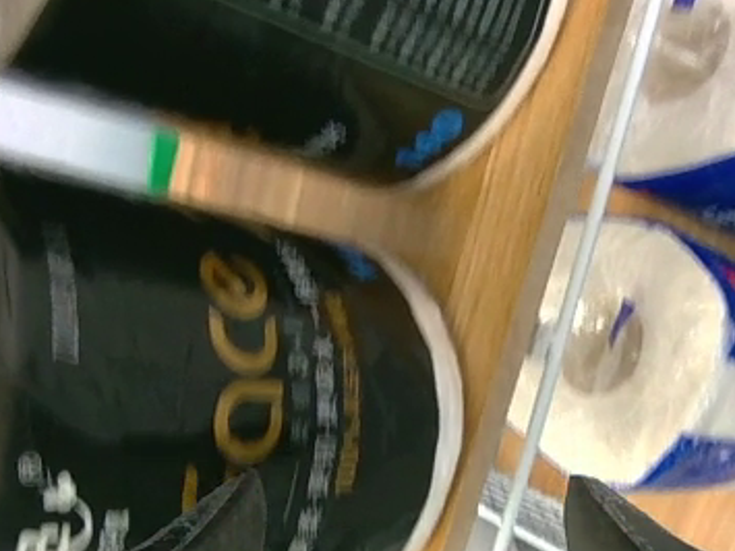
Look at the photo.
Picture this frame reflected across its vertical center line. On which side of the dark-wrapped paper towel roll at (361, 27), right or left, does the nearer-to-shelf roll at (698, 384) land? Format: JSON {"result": "left"}
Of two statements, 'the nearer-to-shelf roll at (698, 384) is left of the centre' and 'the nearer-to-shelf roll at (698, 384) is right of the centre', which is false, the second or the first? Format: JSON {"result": "the first"}
